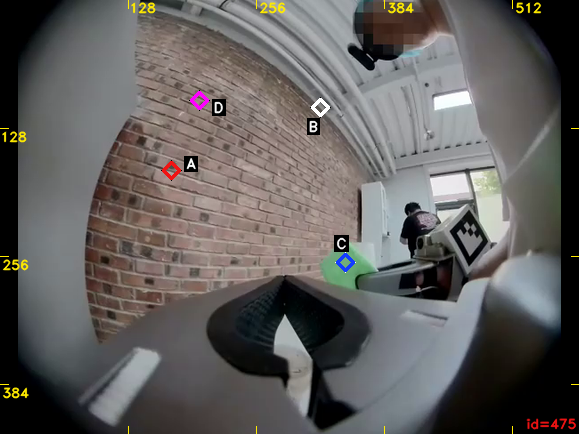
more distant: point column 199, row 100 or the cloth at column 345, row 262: point column 199, row 100
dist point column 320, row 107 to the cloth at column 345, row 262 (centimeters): 176.4
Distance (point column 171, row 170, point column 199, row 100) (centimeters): 40.2
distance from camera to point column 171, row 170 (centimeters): 41.6
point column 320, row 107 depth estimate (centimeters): 129.2
